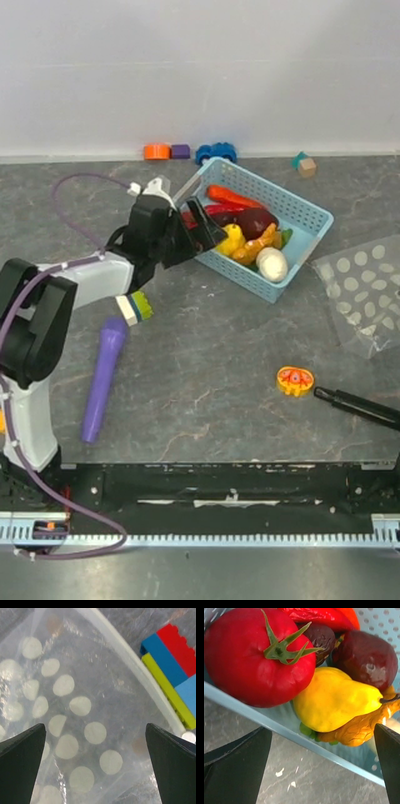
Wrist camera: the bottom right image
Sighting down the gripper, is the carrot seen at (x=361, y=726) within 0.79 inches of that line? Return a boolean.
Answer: False
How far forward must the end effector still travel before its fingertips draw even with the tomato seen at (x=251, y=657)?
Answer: The tomato seen at (x=251, y=657) is 0.015 metres ahead.
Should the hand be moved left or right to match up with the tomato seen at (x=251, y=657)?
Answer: Left, I think.
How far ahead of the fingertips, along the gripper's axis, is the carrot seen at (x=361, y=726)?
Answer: Around 0.009 metres to go.
